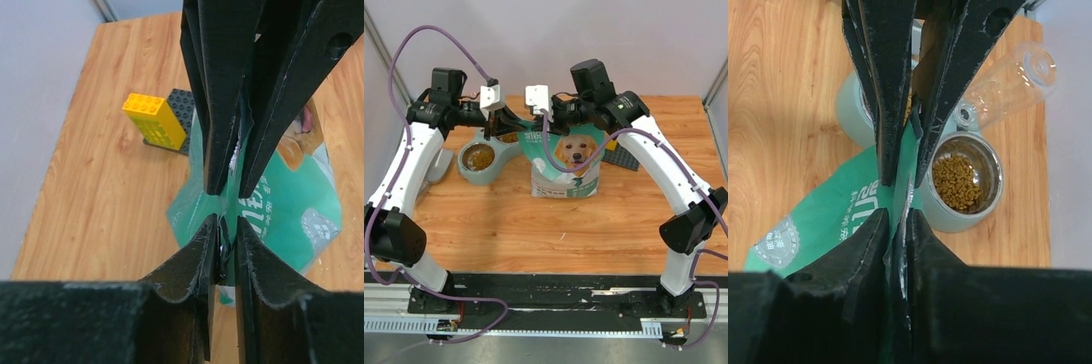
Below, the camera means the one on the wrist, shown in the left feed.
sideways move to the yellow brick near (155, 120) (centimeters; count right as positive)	-11
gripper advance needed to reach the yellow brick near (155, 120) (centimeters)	30
